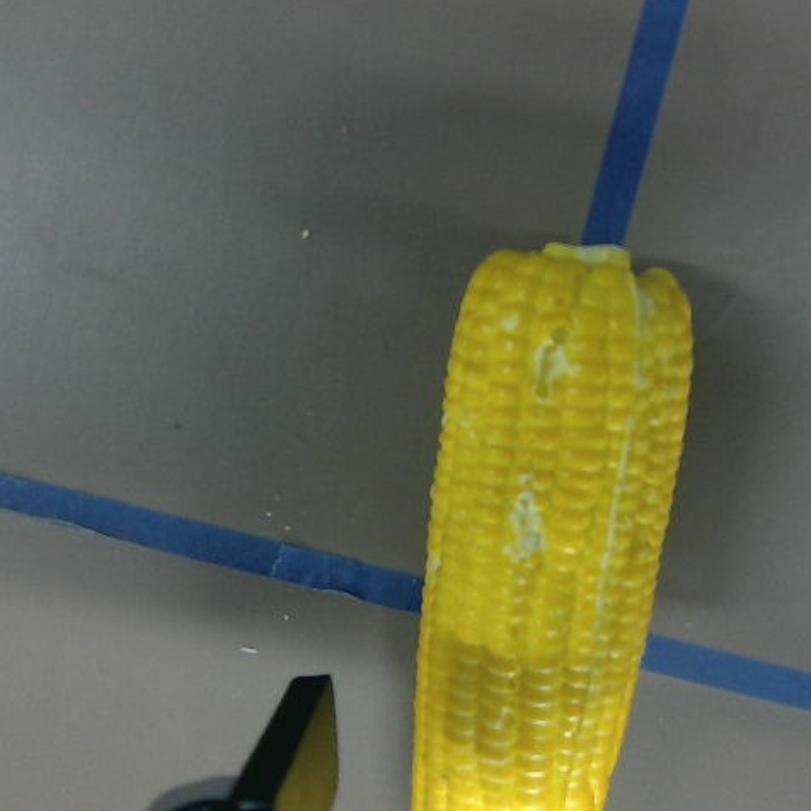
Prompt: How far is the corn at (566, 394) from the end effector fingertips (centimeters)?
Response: About 6.1 cm straight-line.

